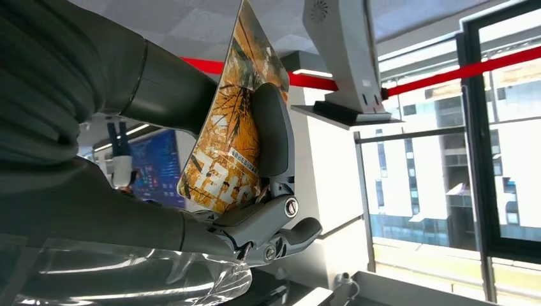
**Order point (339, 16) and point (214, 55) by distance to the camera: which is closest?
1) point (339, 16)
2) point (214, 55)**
1) point (339, 16)

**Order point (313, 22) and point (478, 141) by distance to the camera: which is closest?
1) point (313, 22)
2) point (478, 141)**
1) point (313, 22)

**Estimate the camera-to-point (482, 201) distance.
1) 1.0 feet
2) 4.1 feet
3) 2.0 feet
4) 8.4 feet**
4) 8.4 feet

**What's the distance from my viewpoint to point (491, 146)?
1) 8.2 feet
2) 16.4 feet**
1) 8.2 feet

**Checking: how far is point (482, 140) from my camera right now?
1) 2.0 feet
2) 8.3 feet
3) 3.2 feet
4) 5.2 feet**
2) 8.3 feet

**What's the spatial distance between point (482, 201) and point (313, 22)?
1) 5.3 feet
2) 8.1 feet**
2) 8.1 feet

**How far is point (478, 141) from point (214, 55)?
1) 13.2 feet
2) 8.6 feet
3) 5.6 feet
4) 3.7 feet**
2) 8.6 feet

